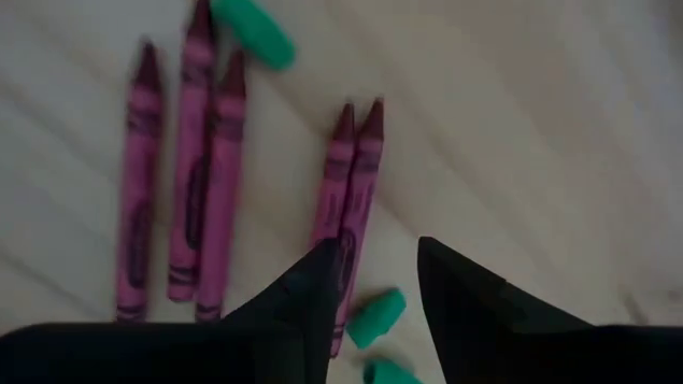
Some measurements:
What distance is the spot at 36,223 from the camera at? -> Around 4.1 inches.
Are the camera and the spot at 264,282 separated by more than 10 inches? Write 1 for yes and 0 for no. -> 0
What's the range from the camera to the spot at 213,85? -> Around 4.0 inches.
Along the viewing direction, how far away is the spot at 30,282? -> Around 4.3 inches.
